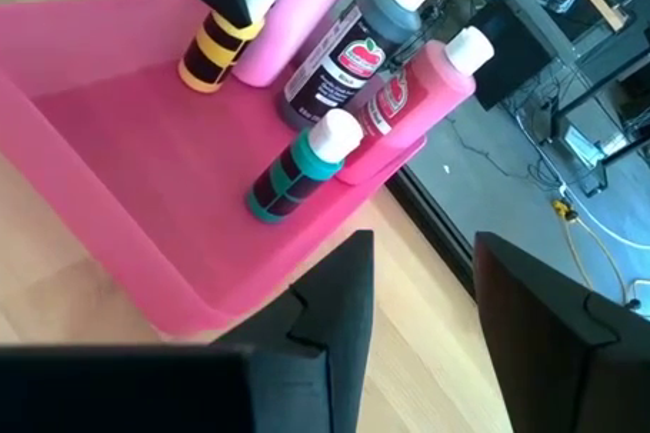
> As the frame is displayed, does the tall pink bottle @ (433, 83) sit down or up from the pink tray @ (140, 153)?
Up
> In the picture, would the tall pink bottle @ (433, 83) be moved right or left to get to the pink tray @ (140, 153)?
Left
